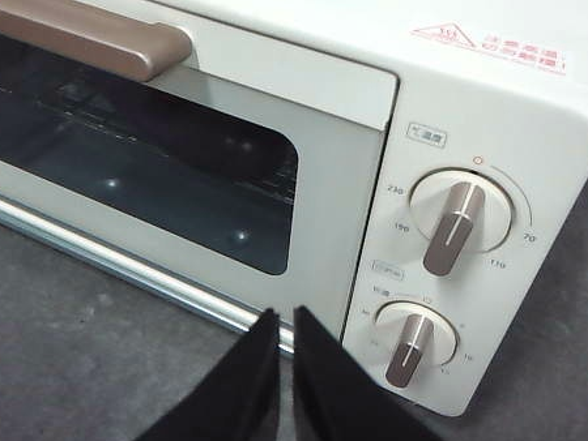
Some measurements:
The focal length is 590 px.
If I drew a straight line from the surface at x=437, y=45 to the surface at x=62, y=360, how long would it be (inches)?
10 inches
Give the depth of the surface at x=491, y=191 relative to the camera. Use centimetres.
20 centimetres
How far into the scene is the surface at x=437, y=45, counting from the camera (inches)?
7 inches
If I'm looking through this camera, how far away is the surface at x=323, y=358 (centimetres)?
10 centimetres
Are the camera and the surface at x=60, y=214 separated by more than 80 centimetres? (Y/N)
N
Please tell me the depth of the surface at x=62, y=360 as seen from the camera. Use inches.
13 inches
